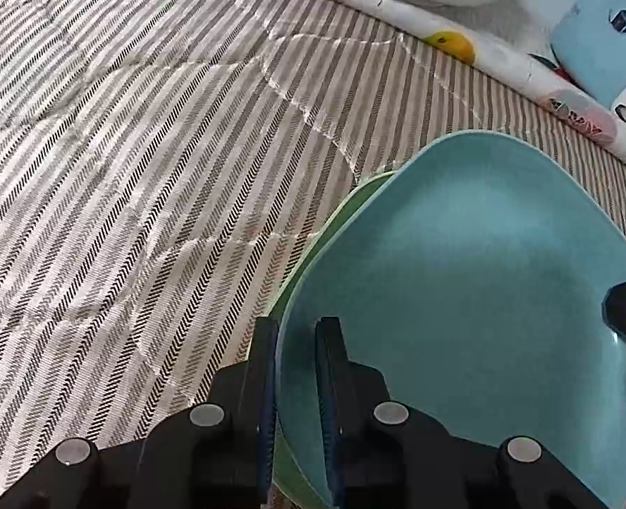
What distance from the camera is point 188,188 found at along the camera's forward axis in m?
0.182

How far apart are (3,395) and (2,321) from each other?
0.029 metres

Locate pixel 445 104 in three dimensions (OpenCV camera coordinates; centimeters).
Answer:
(8.6, -9.5, 25.7)

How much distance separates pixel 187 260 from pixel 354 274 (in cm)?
7.5

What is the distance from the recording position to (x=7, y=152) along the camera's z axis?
16.0cm

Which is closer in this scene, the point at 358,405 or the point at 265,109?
the point at 358,405

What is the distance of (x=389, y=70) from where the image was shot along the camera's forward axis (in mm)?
255

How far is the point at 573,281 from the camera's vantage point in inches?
6.10

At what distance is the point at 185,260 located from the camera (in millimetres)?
170

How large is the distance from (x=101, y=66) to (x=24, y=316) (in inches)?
5.37

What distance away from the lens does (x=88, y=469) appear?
0.204ft

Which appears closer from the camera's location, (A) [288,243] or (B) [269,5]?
(A) [288,243]

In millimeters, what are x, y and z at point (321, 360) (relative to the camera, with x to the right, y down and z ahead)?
(2, 26, 103)

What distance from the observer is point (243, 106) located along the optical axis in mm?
210

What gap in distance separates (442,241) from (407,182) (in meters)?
0.027

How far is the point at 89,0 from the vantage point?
21.0cm

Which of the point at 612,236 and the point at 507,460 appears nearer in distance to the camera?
the point at 507,460

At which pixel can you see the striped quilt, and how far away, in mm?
(20, 189), 156 mm

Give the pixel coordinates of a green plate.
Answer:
(336,217)
